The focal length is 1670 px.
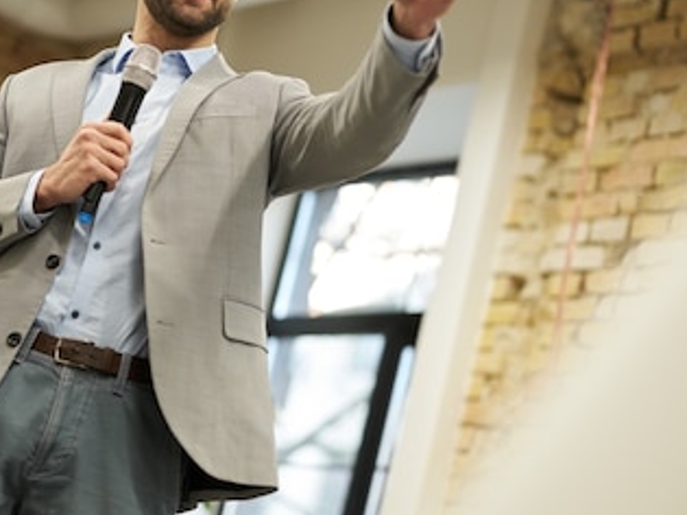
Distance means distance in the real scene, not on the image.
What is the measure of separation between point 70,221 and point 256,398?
0.77 ft

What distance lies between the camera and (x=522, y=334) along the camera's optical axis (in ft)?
15.7

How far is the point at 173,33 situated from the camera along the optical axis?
1.58m

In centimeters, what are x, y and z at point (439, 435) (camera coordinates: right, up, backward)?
(27, -51, -480)

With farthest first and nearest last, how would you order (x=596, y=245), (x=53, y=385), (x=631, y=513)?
(x=596, y=245), (x=53, y=385), (x=631, y=513)

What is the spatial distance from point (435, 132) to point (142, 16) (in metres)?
4.23

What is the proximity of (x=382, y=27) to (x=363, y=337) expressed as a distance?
4.65 metres

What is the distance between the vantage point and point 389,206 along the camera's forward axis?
20.2 ft

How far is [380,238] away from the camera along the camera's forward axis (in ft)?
20.2

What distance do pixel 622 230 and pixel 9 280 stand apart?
3375mm

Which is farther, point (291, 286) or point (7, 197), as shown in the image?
point (291, 286)

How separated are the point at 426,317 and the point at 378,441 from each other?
2.77 feet

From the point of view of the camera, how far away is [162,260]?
1.46m

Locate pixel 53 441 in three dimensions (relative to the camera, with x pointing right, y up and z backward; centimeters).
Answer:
(-24, -15, -138)

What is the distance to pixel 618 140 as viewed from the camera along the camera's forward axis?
484 cm

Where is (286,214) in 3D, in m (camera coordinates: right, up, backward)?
(-0.22, 0.16, -6.40)

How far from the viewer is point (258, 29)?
6.19m

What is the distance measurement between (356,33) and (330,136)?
4.35 metres

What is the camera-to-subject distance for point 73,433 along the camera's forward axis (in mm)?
1383

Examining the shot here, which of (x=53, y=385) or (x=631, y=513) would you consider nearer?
(x=631, y=513)

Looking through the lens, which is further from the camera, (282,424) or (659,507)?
(282,424)

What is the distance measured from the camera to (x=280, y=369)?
6.24 meters

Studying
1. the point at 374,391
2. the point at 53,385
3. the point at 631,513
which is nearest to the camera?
the point at 631,513
